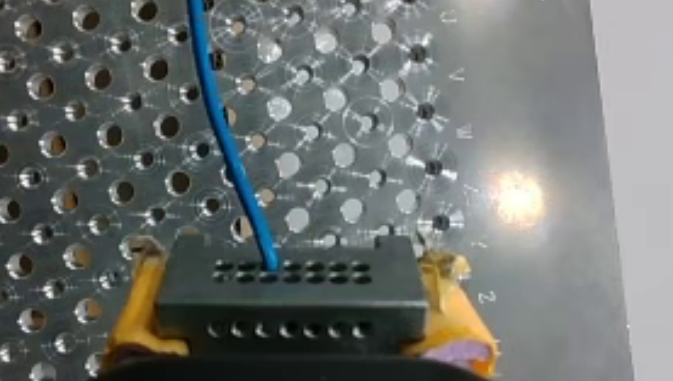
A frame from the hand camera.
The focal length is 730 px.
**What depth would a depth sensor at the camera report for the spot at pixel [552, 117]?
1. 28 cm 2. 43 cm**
1.

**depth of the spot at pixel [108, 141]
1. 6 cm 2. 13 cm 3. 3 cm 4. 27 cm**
4.

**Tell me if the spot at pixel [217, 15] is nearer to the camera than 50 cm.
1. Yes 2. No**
1.

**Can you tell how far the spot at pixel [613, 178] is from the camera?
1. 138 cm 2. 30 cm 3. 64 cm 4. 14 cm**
2.

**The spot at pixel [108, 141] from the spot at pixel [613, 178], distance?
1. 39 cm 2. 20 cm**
2.

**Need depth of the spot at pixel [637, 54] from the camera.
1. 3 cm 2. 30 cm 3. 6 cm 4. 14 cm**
2.

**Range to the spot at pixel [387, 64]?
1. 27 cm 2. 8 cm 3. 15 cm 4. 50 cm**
1.

